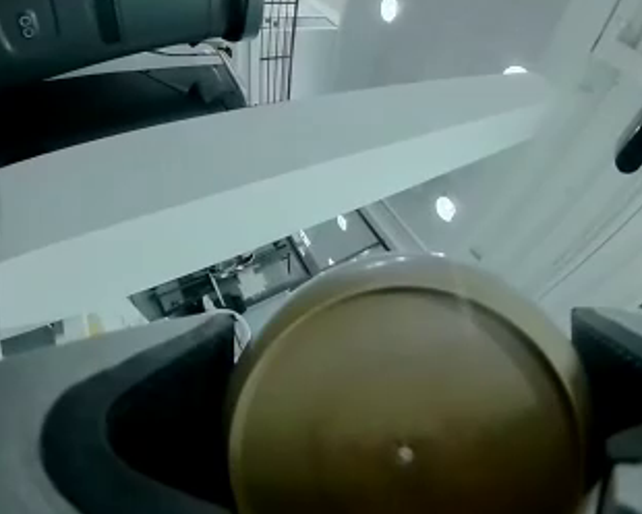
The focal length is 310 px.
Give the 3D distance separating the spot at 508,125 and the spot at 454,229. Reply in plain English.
~1.48 meters
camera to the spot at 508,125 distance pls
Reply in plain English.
Depth: 0.88 meters.
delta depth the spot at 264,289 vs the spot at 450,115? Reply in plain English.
Estimated 5.36 meters.
